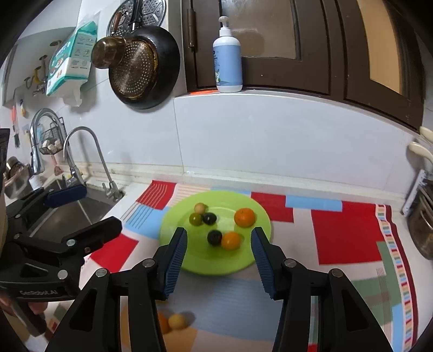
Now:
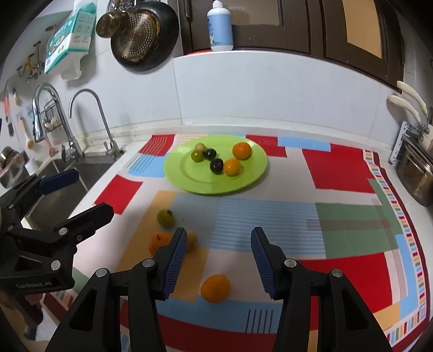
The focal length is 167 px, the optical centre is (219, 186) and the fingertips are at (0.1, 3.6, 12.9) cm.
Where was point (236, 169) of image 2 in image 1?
[235, 244]
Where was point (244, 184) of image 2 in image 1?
[242, 267]
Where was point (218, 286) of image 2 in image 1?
out of view
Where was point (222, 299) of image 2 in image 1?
out of view
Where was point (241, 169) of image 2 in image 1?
[241, 240]
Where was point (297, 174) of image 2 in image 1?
[302, 242]
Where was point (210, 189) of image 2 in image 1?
[206, 267]
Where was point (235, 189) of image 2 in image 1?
[231, 271]
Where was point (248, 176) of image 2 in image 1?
[247, 253]
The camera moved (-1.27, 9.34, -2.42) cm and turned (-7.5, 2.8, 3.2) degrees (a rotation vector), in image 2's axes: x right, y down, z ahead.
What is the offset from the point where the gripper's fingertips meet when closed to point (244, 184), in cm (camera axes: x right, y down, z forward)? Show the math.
In image 1: (242, 267)
Lens distortion: too large to triangulate
Depth ≈ 28.2 cm
Right of the camera ≈ 4.4 cm
Down from the camera ≈ -0.2 cm
From the fingertips = (right, down, depth) - fingertips = (4.4, -0.2, 28.2) - (0.1, 3.6, 12.9) = (4.3, -3.8, 15.3) cm
Between the fingers? no
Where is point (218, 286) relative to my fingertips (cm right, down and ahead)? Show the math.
In image 1: out of view, so can't triangulate
Depth ≈ 15.2 cm
Right of the camera ≈ -0.1 cm
Down from the camera ≈ 10.5 cm
From the fingertips = (right, down, depth) - fingertips = (-0.1, 10.5, 15.2) - (0.1, 3.6, 12.9) = (-0.2, 6.9, 2.3) cm
Between the fingers? no
